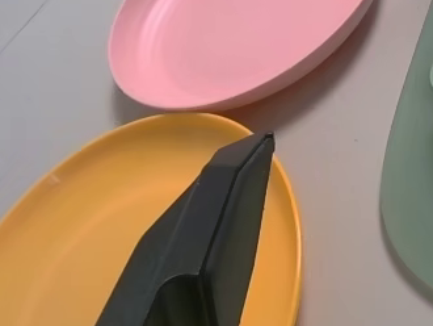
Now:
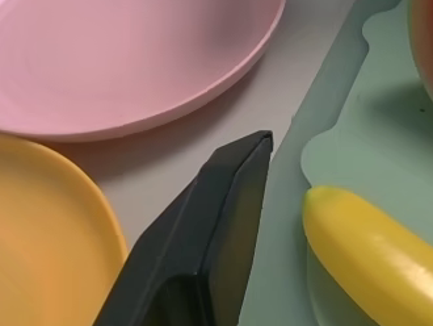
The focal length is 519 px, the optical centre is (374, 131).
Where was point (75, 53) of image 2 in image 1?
[224, 37]
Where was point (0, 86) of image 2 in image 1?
[175, 76]
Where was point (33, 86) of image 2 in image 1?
[198, 70]
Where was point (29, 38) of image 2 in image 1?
[188, 35]
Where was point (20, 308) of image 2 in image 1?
hidden
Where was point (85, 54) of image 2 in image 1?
[232, 36]
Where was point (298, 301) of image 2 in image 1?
out of view
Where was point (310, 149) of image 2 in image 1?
out of view
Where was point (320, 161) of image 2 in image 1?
out of view
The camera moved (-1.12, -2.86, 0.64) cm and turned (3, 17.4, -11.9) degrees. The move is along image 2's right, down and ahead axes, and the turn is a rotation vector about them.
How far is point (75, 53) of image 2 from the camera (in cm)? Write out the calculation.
Same point in image 1: (224, 37)
Lens distortion: small
Corrected for the turn = (224, 37) rotated by (-3, -17.4, 11.9) degrees = (59, 3)
Disparity in y = 3 - 53 = -50 px
Pixels from centre = 3 - 131 = -128 px
Depth = (focal length × move down - pixels from centre × move ahead) / disparity = (519 × (-2.86) - (-128) × 0.64) / (-50) = (-1484.34 - (-81.92)) / (-50) = -1402.42 / (-50) = 28.0 cm
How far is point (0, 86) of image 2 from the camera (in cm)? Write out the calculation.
Same point in image 1: (175, 76)
Lens distortion: small
Corrected for the turn = (175, 76) rotated by (-3, -17.4, 11.9) degrees = (-16, 31)
Disparity in y = 31 - 86 = -55 px
Pixels from centre = 31 - 131 = -100 px
Depth = (focal length × move down - pixels from centre × move ahead) / disparity = (519 × (-2.86) - (-100) × 0.64) / (-55) = (-1484.34 - (-64)) / (-55) = -1420.34 / (-55) = 25.8 cm
